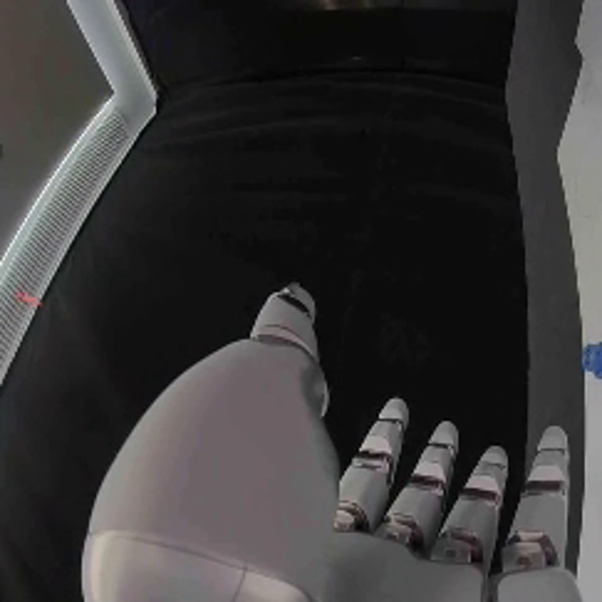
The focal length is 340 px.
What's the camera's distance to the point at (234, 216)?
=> 884 millimetres
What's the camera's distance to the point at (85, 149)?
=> 1095 millimetres
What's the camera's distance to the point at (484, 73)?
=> 853 millimetres
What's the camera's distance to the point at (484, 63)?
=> 830 millimetres
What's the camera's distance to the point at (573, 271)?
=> 245 millimetres
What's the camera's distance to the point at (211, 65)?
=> 1213 millimetres
